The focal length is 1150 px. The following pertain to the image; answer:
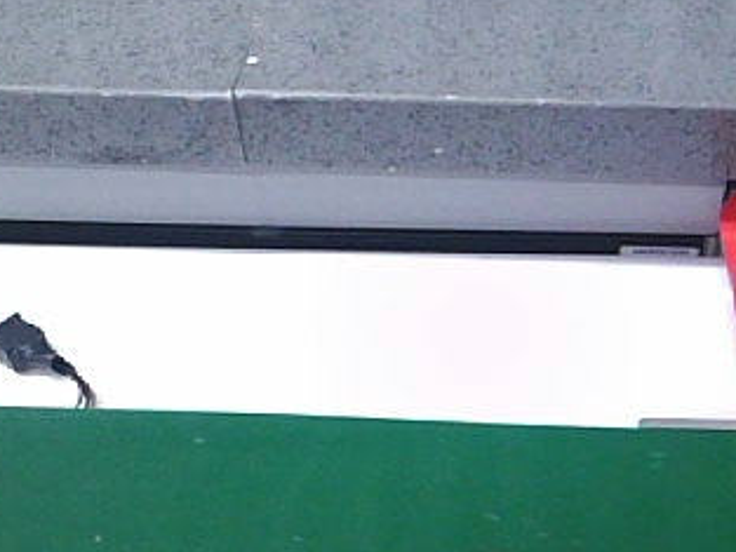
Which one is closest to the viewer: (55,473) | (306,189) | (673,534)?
(673,534)

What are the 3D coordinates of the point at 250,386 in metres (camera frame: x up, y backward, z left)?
(-0.049, -0.519, 0.052)

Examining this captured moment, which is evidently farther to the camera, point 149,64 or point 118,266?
point 118,266

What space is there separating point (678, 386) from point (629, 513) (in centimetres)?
14.8

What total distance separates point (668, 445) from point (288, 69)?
25.2 centimetres

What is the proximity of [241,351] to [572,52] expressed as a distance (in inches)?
8.06

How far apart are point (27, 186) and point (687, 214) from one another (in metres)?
0.324

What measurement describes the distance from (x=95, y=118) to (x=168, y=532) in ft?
0.755

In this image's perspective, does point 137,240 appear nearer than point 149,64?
No

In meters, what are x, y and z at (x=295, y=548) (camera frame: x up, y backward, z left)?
(-0.086, -0.365, 0.023)

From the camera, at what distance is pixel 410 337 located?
1.756 ft

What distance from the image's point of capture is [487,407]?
1.638ft

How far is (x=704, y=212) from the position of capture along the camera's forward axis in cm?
55.4

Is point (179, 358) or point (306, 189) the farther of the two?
point (306, 189)

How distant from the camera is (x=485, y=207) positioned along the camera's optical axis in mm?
569

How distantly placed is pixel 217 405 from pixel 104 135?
0.135 m

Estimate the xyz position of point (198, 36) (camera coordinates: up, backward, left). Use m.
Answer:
(0.112, -0.559, 0.079)

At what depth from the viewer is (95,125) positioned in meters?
0.537

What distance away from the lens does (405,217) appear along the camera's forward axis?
579 millimetres

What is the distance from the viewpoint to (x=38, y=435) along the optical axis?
0.406 metres

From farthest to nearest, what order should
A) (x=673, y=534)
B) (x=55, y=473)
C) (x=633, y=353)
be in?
(x=633, y=353)
(x=55, y=473)
(x=673, y=534)

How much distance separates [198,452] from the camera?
1.301 ft

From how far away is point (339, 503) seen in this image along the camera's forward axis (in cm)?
37.6
